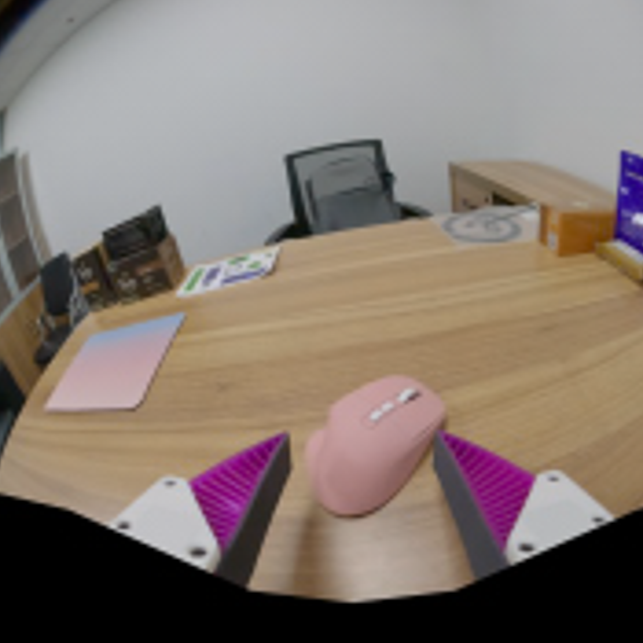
The spot at pixel (306,523) and the spot at pixel (299,262): distance? Measure in meters. Return JSON.
Answer:
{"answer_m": 0.451}
How do the spot at pixel (519,200) and the spot at pixel (450,516) compare, which is closer to the camera? Return JSON.
Answer:
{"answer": "spot at pixel (450,516)"}
Where along the depth axis is the spot at pixel (417,123), counting from the camera? Measure in meters. Return JSON.
Answer:
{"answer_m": 1.419}
Which is the more distant of the spot at pixel (299,262) and the spot at pixel (306,523)? Return JSON.
Answer:
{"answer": "spot at pixel (299,262)"}
I want to know how far the spot at pixel (508,86) is from the camera. Measure in meters. Return JSON.
Answer:
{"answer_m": 1.182}
What is the direct line distance between the spot at pixel (119,505) and the spot at pixel (417,123)? Measure in meters. Return JSON.
Answer:
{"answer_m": 1.851}
Distance of the spot at pixel (119,505) from the lens? Measure in meters. Return JSON.
Answer:
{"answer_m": 0.216}
